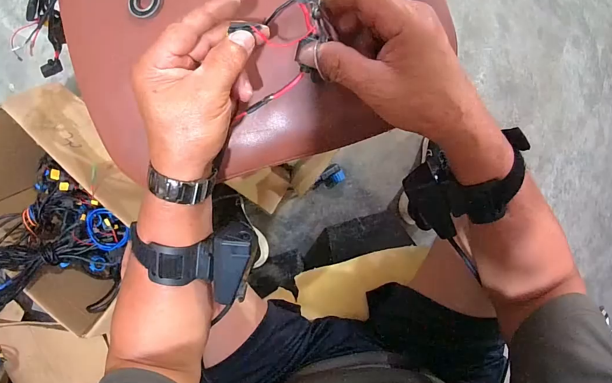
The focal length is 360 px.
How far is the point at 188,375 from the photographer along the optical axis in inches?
12.21

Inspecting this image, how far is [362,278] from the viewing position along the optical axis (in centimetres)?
55.7

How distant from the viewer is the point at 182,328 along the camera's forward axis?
0.29 m

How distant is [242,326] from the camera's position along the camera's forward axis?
1.325 ft

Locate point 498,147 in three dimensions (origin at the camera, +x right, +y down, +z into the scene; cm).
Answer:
(14.5, -2.7, 23.7)

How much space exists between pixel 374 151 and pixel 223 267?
58.2cm

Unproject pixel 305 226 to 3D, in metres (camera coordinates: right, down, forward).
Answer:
(-0.001, 0.081, 0.831)

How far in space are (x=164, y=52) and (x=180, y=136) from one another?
0.06 meters

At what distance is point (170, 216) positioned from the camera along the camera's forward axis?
0.26 metres

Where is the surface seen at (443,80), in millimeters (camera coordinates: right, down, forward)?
(91, -67, 211)

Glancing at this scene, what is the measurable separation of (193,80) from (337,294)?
0.43 meters

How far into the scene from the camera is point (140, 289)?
27.7 cm

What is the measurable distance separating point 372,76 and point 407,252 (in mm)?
414

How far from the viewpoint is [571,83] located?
2.438 ft

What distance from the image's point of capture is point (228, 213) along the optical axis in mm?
758

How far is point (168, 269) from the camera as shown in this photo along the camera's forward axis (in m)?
0.27
